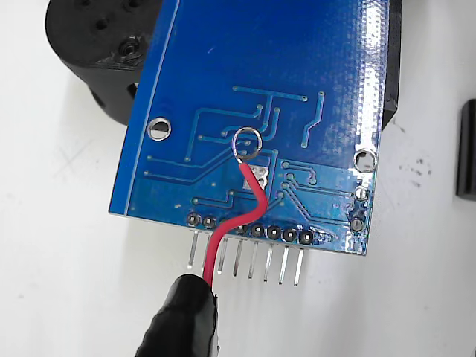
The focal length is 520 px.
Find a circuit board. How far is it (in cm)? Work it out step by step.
Location: (297, 60)
Opposite edges: (136, 98), (381, 128)
Apparent size = sqrt((381 - 136)**2 + (128 - 98)**2) = 247 px
True size ~ 8.8 cm
Depth = focal length * true size / apparent size = 520 * 8.8 / 247 = 18.5 cm
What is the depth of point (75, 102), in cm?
27.0
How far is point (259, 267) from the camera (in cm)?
24.5
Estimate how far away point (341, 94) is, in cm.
17.8
